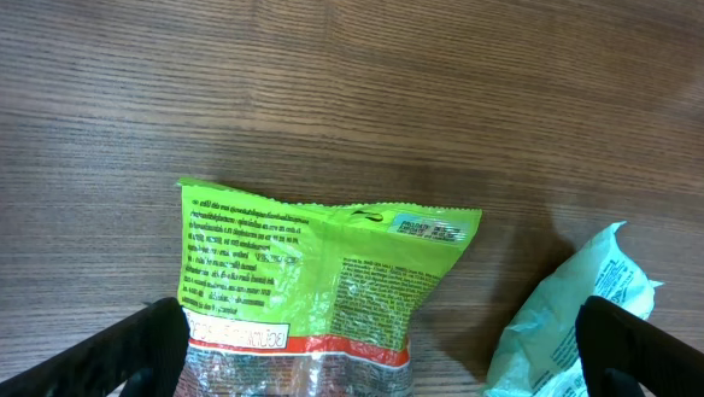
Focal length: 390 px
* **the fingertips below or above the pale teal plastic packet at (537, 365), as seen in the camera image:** above
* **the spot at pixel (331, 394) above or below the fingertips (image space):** below
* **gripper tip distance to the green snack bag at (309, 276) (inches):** 4
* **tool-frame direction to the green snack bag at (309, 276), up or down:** down
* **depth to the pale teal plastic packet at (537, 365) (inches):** 8
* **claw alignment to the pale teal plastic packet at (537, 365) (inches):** right by 3 / down by 4
